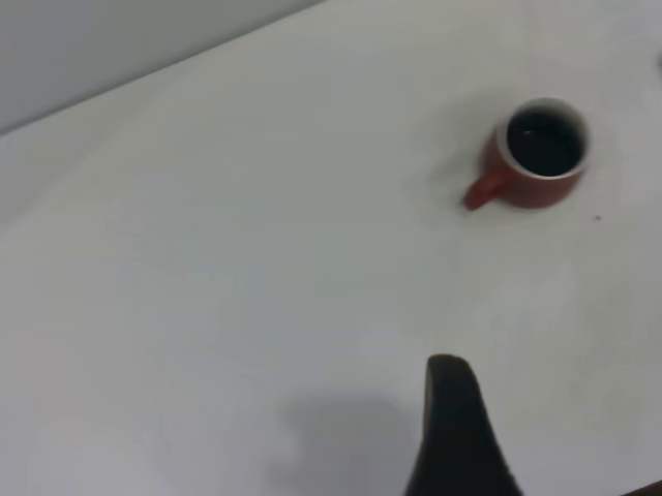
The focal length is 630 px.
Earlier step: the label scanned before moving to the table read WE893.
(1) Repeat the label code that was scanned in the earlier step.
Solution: WE893
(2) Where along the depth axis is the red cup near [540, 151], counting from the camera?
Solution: I'd say 63.9 centimeters.
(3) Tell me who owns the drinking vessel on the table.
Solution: I can't tell who owns it from the photo.
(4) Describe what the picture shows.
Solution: A red mug with a pale rim and dark interior sits on a white surface, with a dark gripper finger at the bottom edge.
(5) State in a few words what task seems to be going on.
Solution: Possibly reaching for a mug
